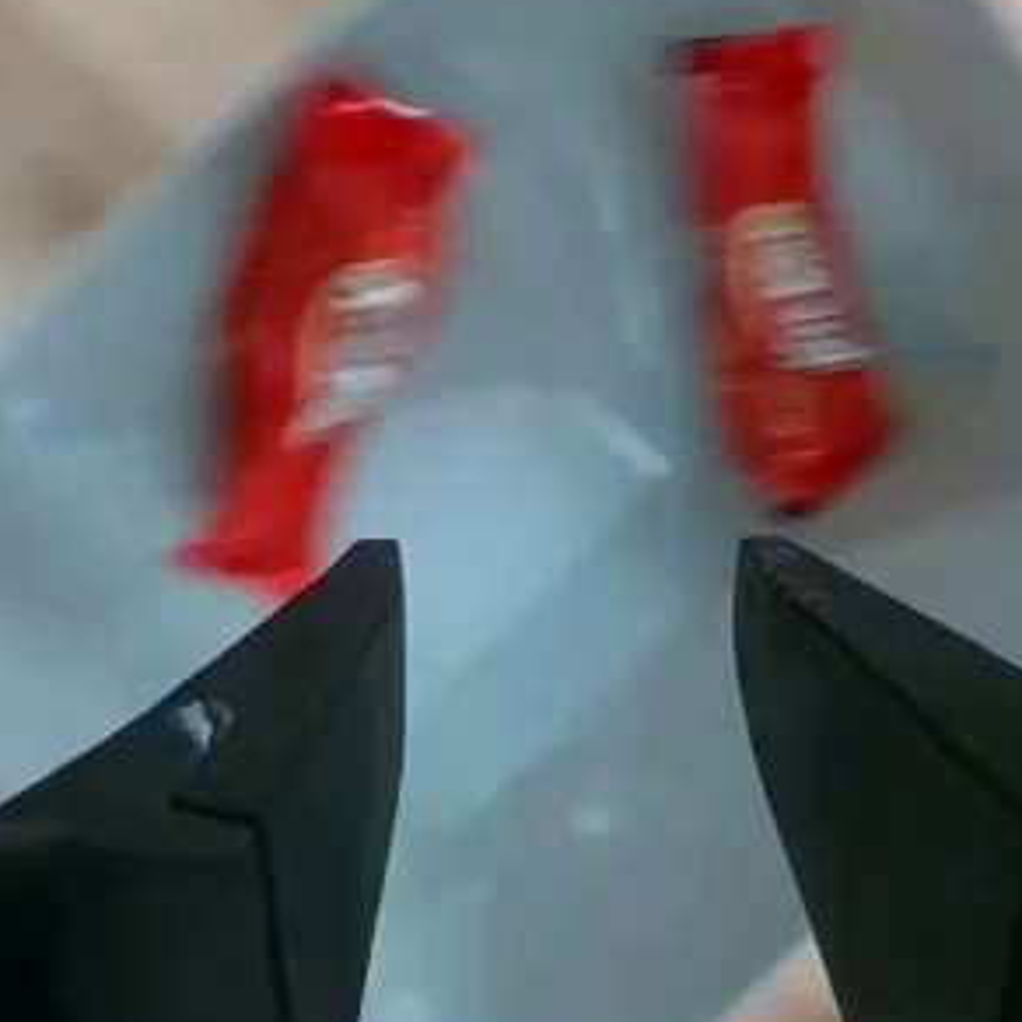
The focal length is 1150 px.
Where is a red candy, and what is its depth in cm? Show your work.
Position in the image: (337, 274)
Endpoints: (231, 578), (403, 105)
Apparent span = √((403 - 231)² + (578 - 105)²) = 503 px
True span ≈ 8.3 cm
Distance = focal length · true span / apparent span = 1150 · 8.3 / 503 = 19.0 cm
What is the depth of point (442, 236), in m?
0.190
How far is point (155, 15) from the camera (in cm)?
19.6
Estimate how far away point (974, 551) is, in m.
0.189
